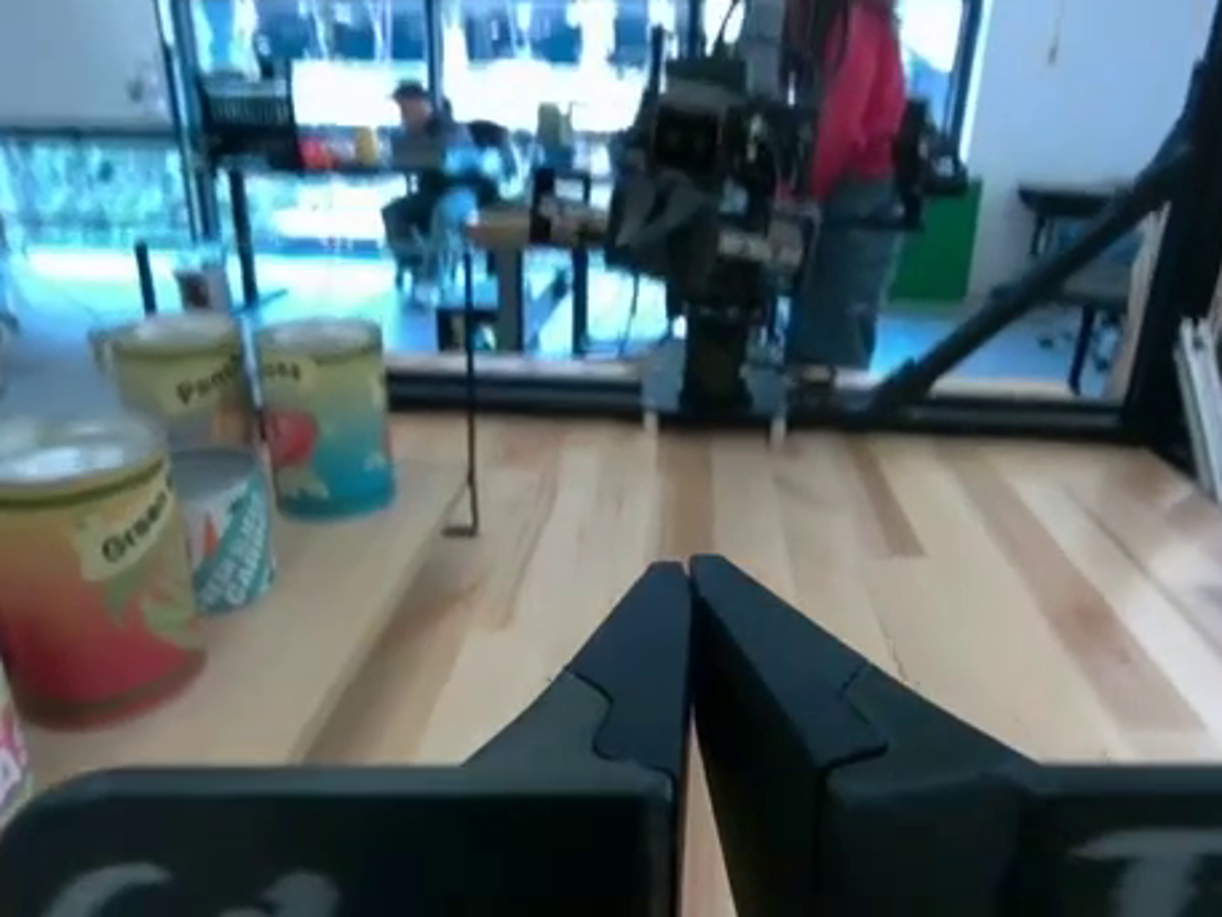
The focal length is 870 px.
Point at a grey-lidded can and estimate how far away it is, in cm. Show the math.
Location: (215, 474)
Endpoints: (213, 449), (244, 604)
Apparent size = √((244 - 213)² + (604 - 449)²) = 158 px
Actual size ≈ 7.6 cm
Distance from the camera = focal length · actual size / apparent size = 870 · 7.6 / 158 = 41.8 cm
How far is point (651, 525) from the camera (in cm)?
57.6
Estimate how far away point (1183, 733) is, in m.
0.392
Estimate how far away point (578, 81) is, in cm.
388.1
